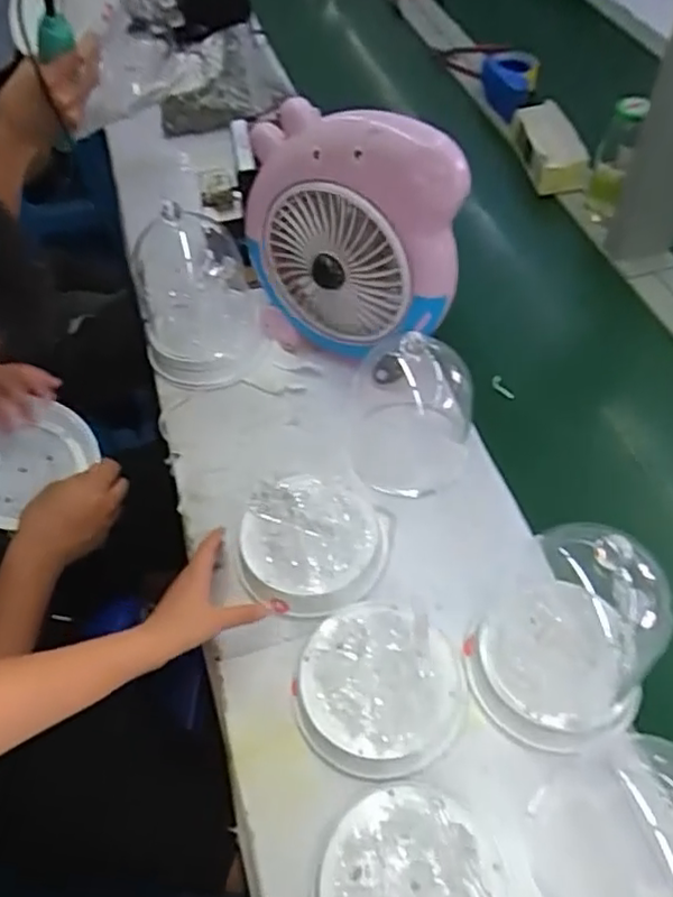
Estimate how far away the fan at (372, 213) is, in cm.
80.0
